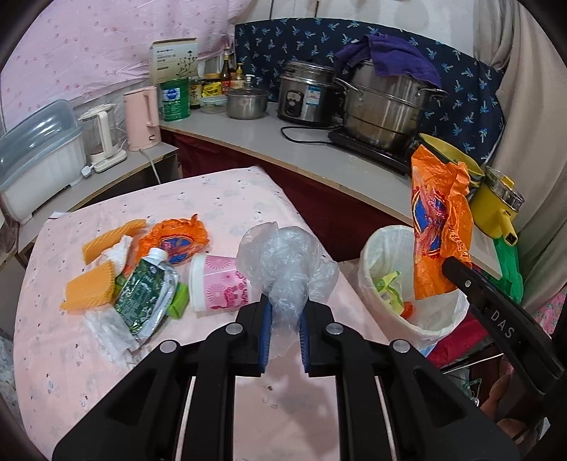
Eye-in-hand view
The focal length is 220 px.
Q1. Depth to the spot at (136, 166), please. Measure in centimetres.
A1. approximately 58.1 centimetres

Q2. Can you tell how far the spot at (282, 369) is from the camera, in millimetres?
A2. approximately 220 millimetres

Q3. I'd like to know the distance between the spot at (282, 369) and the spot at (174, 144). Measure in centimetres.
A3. approximately 89.2 centimetres

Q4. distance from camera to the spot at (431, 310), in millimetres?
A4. approximately 380 millimetres

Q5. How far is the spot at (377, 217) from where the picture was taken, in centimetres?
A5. approximately 54.9 centimetres

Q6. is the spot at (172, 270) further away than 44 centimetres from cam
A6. no

